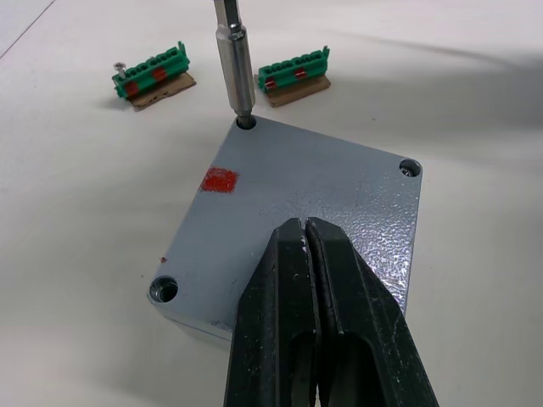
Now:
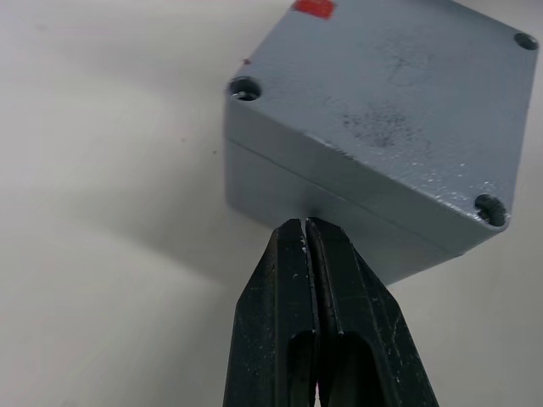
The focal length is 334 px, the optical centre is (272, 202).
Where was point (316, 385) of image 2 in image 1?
on the gripper
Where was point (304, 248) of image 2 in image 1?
on the gripper
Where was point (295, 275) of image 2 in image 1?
on the gripper
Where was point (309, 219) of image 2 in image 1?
on the gripper
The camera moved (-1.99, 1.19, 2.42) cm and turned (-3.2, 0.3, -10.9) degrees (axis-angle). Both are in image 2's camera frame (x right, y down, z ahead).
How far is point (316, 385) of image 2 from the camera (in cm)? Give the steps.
Match in image 1: it moves with the camera, so can't triangulate
Depth ≈ 6.4 cm
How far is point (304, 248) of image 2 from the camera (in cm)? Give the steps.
Match in image 1: it moves with the camera, so can't triangulate
Depth ≈ 7.8 cm
